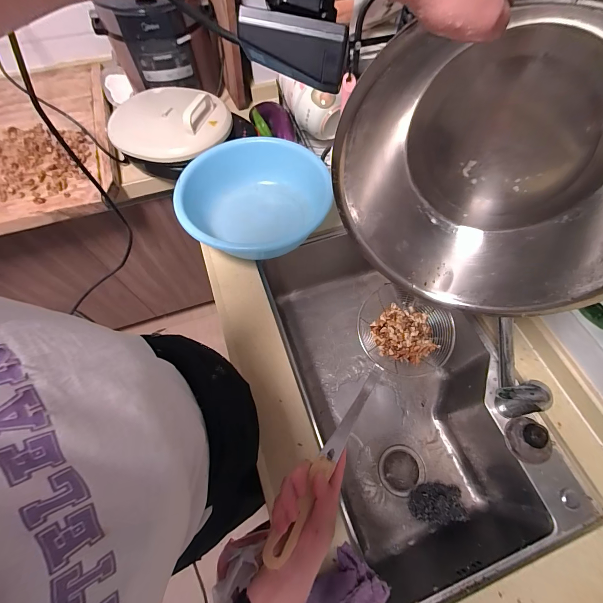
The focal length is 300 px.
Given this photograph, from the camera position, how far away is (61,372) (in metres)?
0.19

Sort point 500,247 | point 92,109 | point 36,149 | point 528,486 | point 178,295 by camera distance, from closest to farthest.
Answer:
point 500,247 → point 528,486 → point 36,149 → point 92,109 → point 178,295

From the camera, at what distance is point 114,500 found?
187mm

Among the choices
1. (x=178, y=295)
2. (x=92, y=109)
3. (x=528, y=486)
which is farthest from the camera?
(x=178, y=295)

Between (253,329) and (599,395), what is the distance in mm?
653

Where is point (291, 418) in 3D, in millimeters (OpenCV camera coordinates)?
(-15, 217, 548)

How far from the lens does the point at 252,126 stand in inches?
35.88

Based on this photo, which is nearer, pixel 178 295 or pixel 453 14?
pixel 453 14

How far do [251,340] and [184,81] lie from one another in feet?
2.61

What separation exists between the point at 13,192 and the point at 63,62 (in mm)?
585

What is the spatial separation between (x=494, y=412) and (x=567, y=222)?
0.39m

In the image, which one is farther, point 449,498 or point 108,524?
point 449,498

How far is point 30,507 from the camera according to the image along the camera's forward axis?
0.516ft

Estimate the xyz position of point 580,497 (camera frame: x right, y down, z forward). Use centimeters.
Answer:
(49.4, 34.7, 49.0)

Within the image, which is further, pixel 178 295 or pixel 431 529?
pixel 178 295

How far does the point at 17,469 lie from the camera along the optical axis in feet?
0.51

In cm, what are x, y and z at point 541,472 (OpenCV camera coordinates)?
(43.9, 31.2, 51.2)

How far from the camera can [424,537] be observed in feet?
2.03

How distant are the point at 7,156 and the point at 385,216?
3.400 feet

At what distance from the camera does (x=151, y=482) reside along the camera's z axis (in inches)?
8.25

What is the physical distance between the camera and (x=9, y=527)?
0.15 meters

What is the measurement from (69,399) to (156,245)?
1072mm

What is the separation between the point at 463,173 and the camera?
0.39 metres
